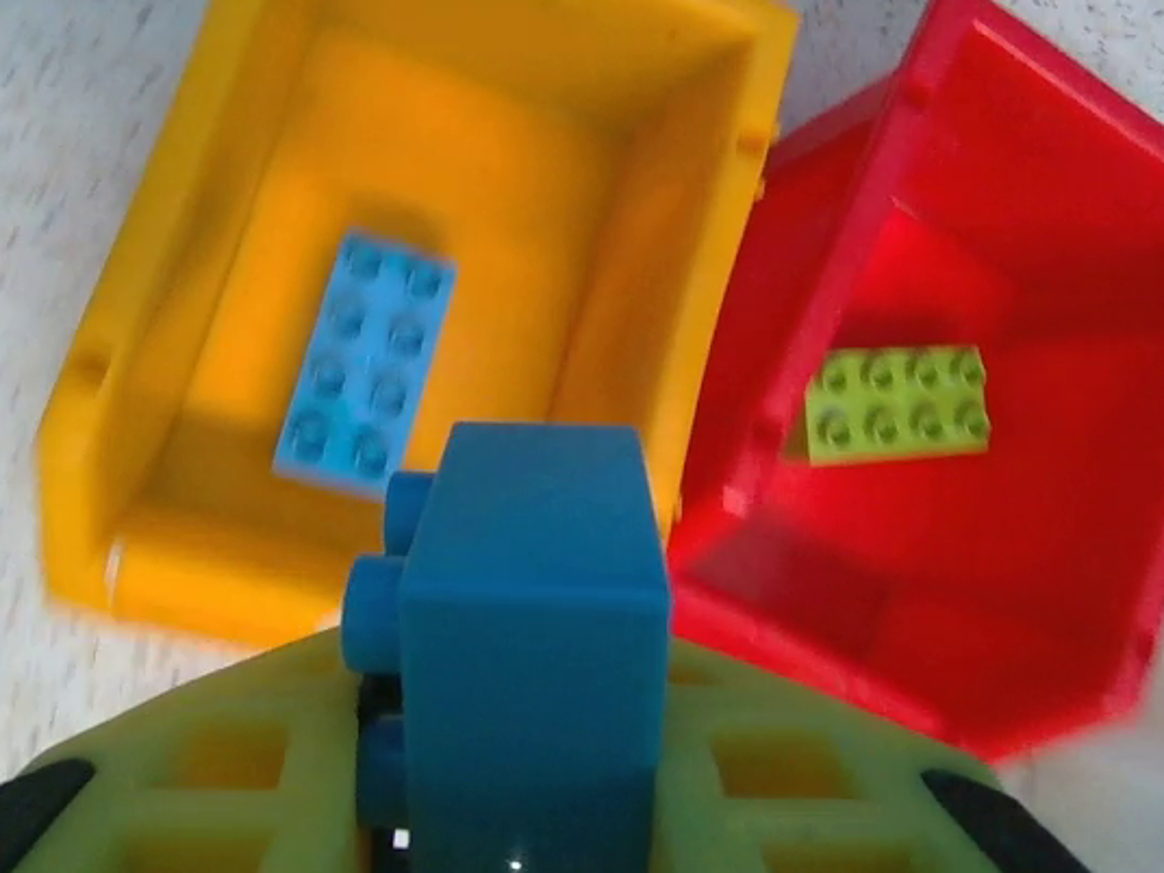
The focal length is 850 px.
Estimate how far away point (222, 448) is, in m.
0.226
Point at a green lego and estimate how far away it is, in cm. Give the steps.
Pixel: (897, 405)
Edges: (890, 347), (897, 460)
Apparent size = √((897 − 890)² + (460 − 347)²) = 113 px
True size ≈ 3.4 cm
Distance from the camera = focal length × true size ÷ apparent size = 850 × 3.4 ÷ 113 = 25.6 cm
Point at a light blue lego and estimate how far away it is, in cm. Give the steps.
Pixel: (368, 357)
Edges: (328, 485), (406, 243)
Apparent size = √((406 − 328)² + (485 − 243)²) = 254 px
True size ≈ 6.6 cm
Distance from the camera = focal length × true size ÷ apparent size = 850 × 6.6 ÷ 254 = 22.1 cm
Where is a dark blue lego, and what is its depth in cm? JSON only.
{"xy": [526, 648], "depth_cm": 6.0}
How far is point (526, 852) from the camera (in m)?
0.066
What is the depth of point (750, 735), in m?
0.069
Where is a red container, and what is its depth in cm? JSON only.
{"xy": [1099, 387], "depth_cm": 24.0}
